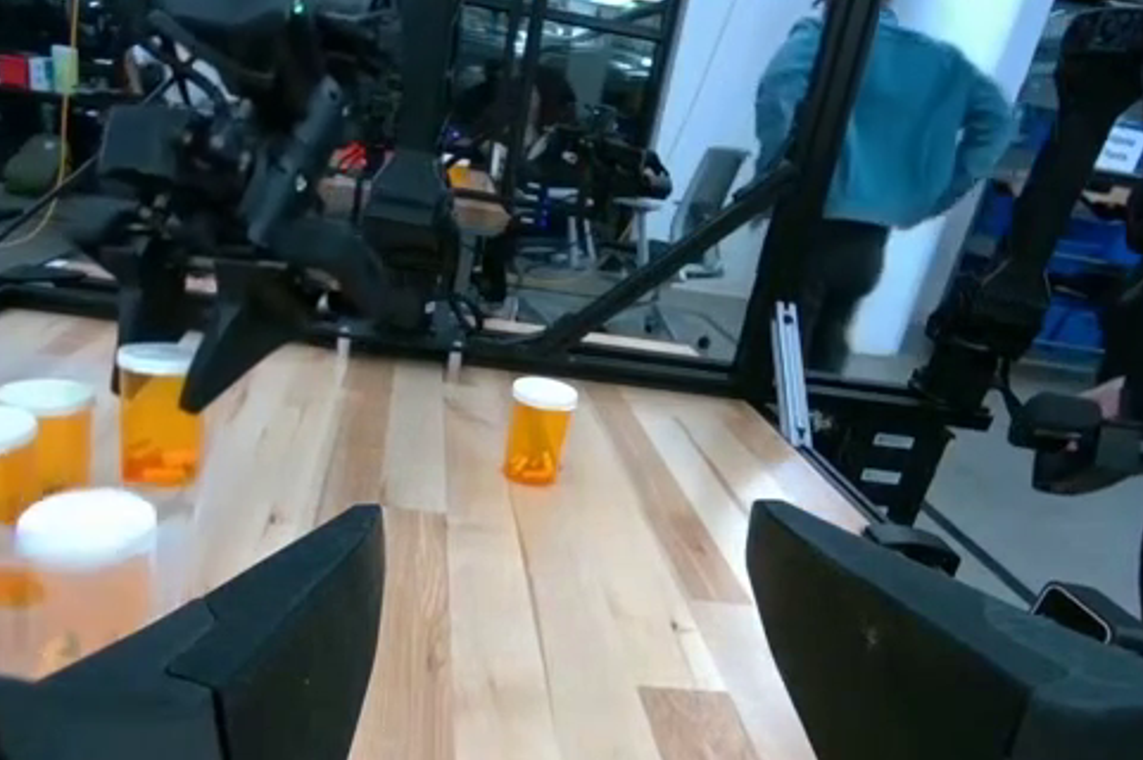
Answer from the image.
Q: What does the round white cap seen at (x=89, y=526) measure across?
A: 4.6 cm.
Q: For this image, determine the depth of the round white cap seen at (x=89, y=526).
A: 28.2 cm.
